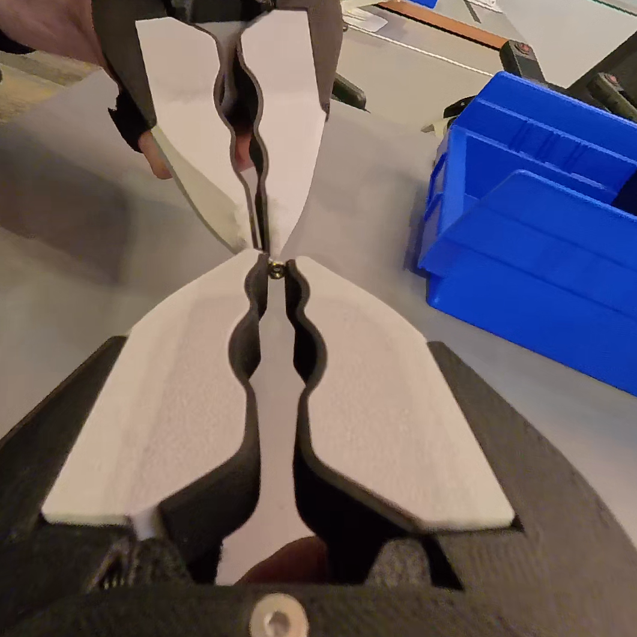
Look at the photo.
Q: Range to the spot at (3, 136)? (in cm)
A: 28.7 centimetres
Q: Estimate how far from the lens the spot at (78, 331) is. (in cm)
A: 20.9 centimetres
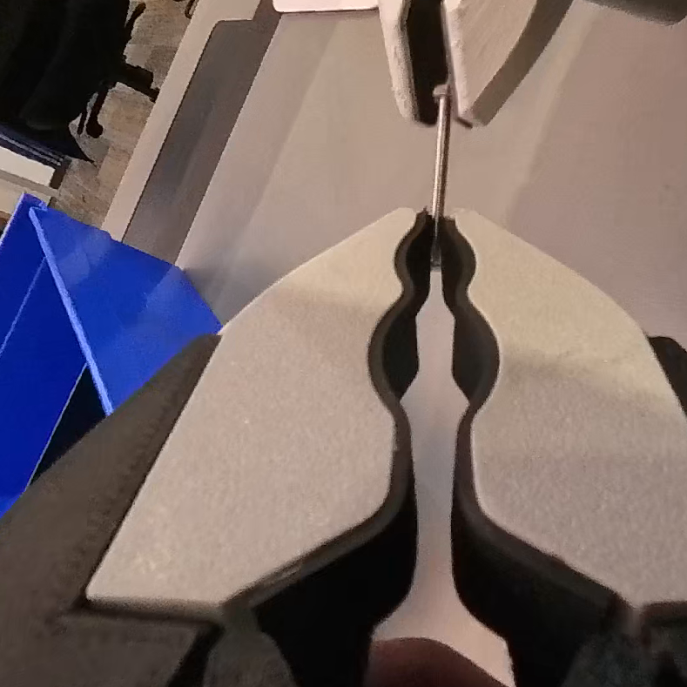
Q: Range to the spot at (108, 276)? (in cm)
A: 37.5 centimetres
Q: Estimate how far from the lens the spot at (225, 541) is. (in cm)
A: 7.2 centimetres
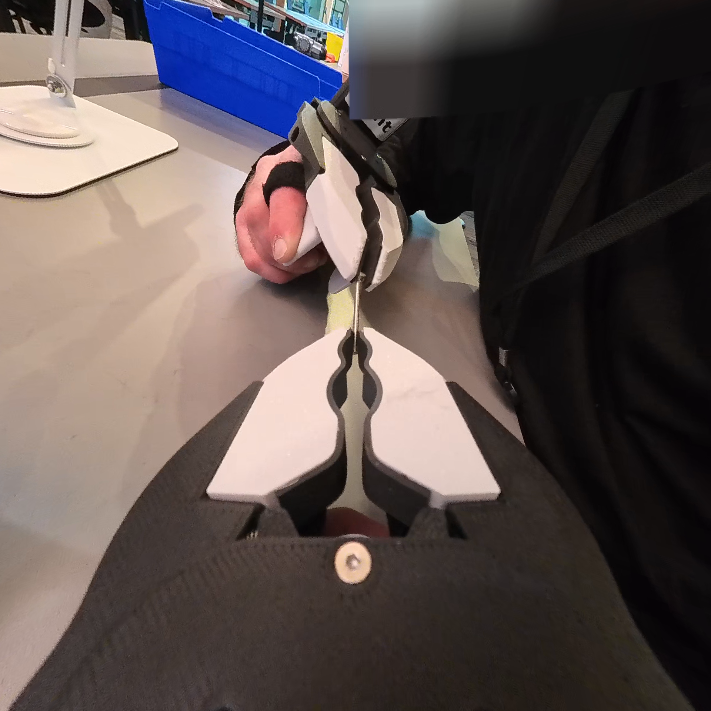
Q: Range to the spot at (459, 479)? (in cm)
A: 6.6 centimetres
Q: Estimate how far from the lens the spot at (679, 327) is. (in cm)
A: 17.5 centimetres
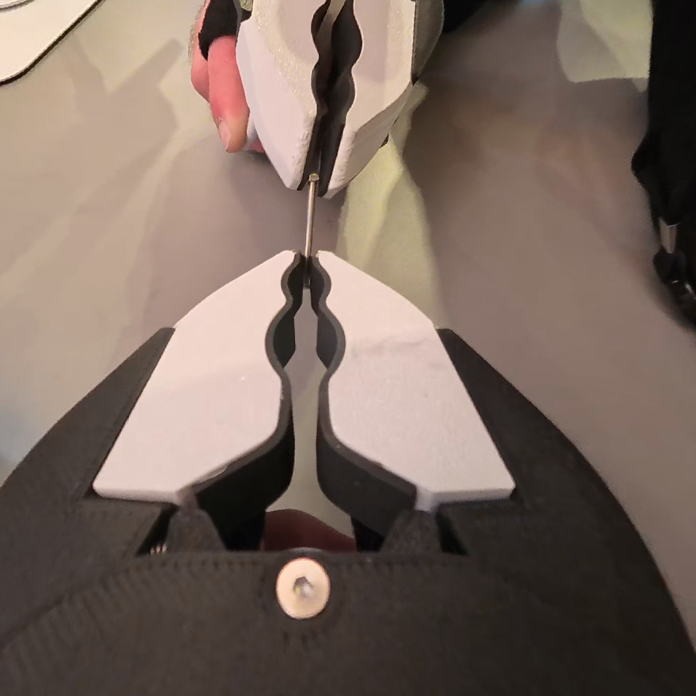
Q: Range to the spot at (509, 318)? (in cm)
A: 22.3 centimetres
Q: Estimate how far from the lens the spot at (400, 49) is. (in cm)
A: 14.6 centimetres
